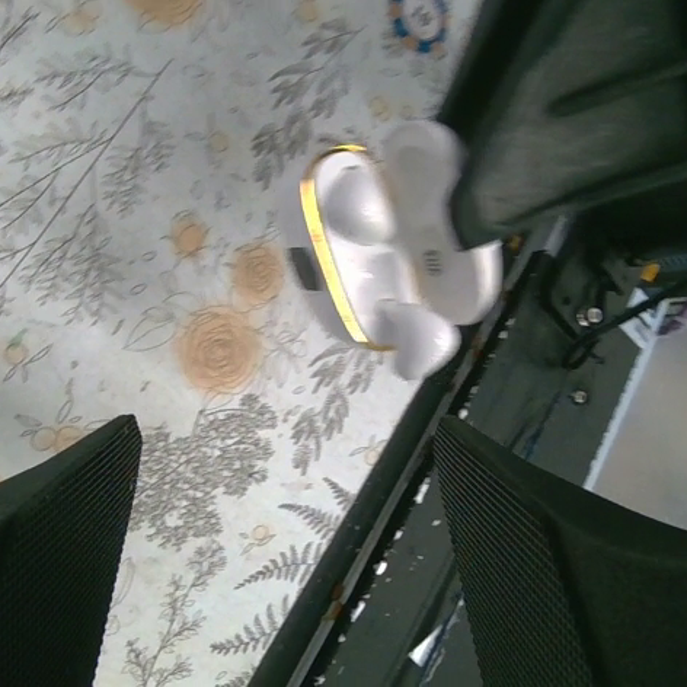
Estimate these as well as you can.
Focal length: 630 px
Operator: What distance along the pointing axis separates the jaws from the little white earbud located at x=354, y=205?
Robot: 40 millimeters
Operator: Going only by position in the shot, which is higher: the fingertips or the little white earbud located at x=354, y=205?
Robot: The little white earbud located at x=354, y=205
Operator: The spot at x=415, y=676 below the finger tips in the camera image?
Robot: Yes
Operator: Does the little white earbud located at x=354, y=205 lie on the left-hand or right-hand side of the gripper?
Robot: Right
